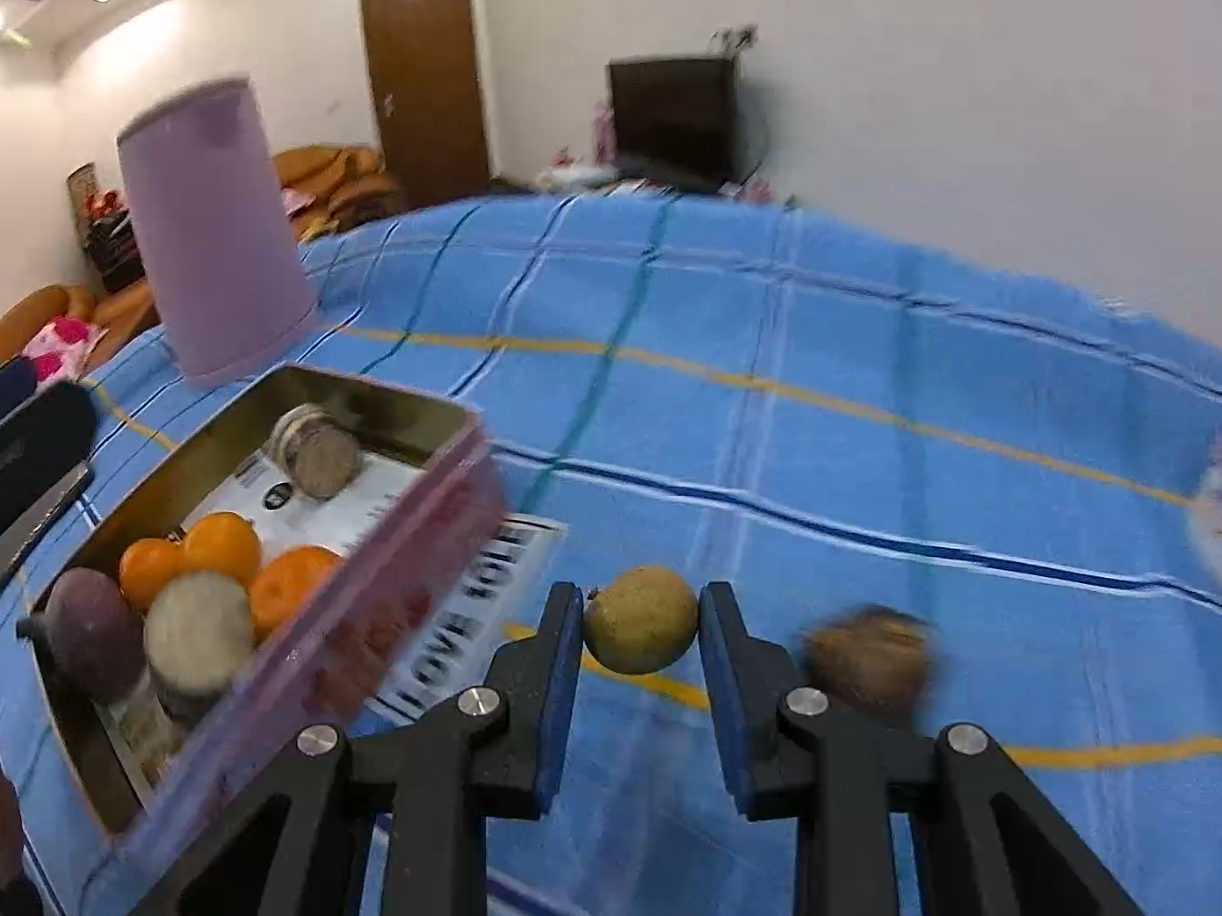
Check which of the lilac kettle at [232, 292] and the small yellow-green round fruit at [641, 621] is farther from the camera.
lilac kettle

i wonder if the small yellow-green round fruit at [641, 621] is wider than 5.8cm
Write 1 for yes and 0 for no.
0

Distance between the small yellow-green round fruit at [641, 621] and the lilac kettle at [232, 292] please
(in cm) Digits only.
38.9

